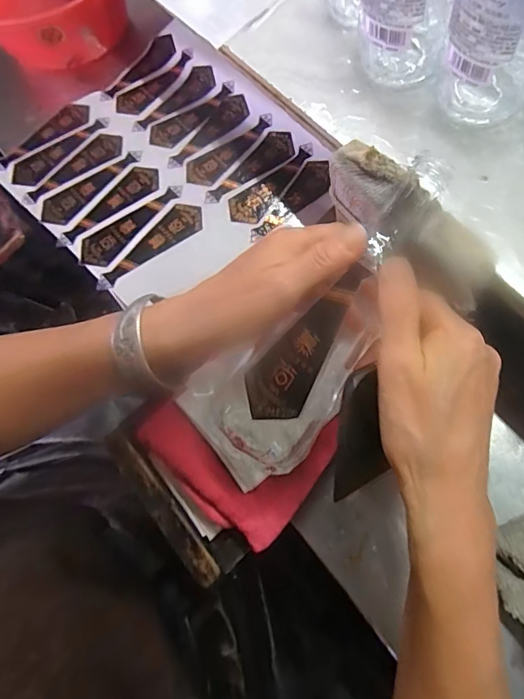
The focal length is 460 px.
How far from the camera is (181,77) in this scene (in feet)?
1.611

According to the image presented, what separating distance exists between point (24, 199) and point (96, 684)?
39.8 centimetres

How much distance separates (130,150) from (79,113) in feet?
0.266

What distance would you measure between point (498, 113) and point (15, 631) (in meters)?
0.392

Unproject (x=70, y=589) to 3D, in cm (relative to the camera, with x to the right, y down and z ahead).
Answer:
(-9.0, 11.2, 30.9)

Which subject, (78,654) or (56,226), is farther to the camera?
(56,226)

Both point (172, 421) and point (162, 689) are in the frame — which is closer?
point (162, 689)

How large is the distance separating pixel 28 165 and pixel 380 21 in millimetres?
393

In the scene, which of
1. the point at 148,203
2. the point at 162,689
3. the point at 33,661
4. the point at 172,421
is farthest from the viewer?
the point at 148,203

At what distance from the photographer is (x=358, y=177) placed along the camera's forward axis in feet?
0.874

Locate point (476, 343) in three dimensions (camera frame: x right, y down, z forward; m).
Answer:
(0.112, -0.005, 0.227)

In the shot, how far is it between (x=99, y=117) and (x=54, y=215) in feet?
0.396

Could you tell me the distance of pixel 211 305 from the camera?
0.268m

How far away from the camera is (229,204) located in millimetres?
445

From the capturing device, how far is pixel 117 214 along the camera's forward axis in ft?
1.523

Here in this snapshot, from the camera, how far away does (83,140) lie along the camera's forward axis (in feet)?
1.621

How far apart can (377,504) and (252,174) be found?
31.2 cm

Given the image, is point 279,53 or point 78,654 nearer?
point 78,654

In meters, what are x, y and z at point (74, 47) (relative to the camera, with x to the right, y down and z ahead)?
(-0.202, -0.335, 0.490)

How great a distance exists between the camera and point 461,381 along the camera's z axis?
0.217 meters

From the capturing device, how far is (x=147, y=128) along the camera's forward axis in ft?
1.590

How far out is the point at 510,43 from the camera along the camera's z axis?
208 mm

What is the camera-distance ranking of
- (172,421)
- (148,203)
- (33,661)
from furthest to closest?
(148,203) > (172,421) > (33,661)
